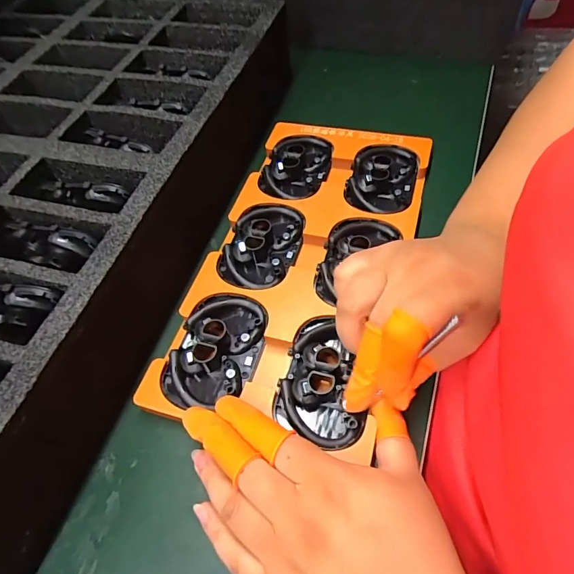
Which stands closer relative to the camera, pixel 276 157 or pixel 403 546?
pixel 403 546

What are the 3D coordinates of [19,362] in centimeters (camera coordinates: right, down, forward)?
(-14.0, 4.0, 21.2)

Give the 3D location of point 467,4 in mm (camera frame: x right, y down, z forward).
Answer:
(195, -304, 437)

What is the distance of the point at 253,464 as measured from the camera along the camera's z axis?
21.0 cm

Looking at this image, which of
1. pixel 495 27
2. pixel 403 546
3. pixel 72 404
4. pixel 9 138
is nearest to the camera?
pixel 403 546

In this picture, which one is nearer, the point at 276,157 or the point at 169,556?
the point at 169,556

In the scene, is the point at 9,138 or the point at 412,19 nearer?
the point at 9,138

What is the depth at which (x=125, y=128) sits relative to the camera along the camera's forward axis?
13.61 inches

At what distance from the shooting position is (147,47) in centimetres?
39.4

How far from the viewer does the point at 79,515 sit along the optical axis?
0.789 ft

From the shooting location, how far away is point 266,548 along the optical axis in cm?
19.5

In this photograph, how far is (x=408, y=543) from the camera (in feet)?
0.590

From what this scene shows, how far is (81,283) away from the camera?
237 mm

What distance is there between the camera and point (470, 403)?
23.5cm

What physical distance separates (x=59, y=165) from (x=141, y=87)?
0.111m

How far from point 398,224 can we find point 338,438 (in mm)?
178

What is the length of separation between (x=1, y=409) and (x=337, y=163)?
0.321 metres

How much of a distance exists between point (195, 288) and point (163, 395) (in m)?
0.084

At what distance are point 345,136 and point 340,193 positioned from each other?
0.080 meters

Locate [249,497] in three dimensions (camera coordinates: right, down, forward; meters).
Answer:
(-0.019, 0.109, 0.205)

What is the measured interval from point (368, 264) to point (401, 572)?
156 mm

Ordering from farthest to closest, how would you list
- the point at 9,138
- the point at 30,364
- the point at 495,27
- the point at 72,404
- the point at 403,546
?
the point at 495,27, the point at 9,138, the point at 72,404, the point at 30,364, the point at 403,546

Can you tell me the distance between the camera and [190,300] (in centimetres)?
30.3
